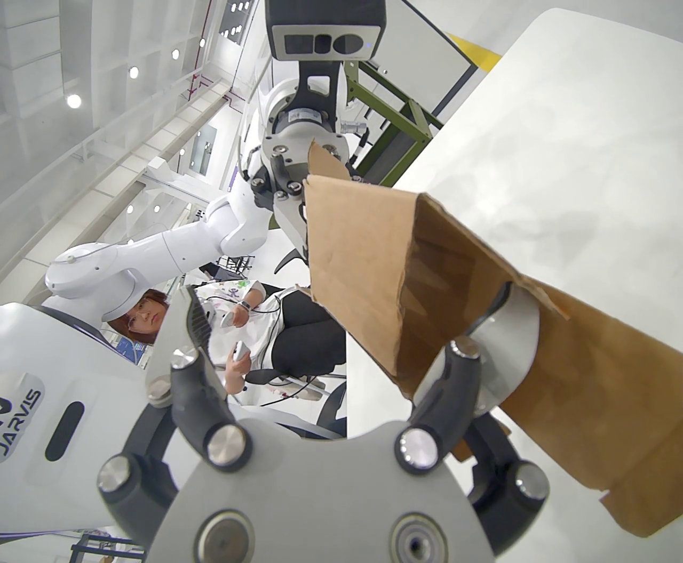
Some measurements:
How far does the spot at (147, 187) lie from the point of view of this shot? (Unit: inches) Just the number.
182.9
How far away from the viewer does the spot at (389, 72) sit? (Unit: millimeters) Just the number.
1221
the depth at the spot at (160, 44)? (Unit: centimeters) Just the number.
426.4
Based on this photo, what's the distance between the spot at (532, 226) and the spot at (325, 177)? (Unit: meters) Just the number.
0.262
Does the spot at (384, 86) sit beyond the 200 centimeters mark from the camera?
no
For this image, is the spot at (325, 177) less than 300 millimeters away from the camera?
yes
